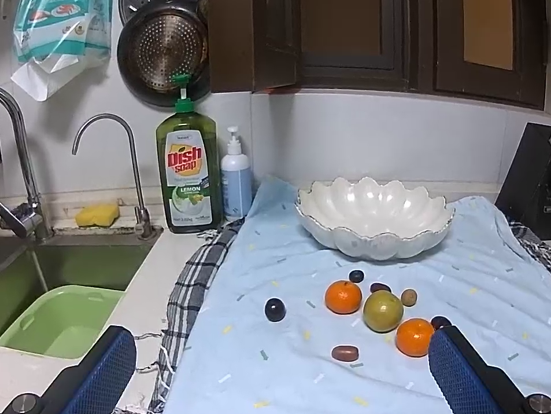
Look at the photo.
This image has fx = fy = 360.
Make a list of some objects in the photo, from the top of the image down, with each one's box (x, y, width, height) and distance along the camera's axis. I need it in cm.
1. green dish soap bottle: [156, 76, 67, 157]; 59.5 cm
2. white pump bottle: [221, 126, 32, 95]; 66.6 cm
3. white scalloped bowl: [295, 177, 159, 84]; 68.7 cm
4. yellow sponge: [75, 203, 45, 25]; 70.9 cm
5. green round fruit: [363, 290, 41, 43]; 38.8 cm

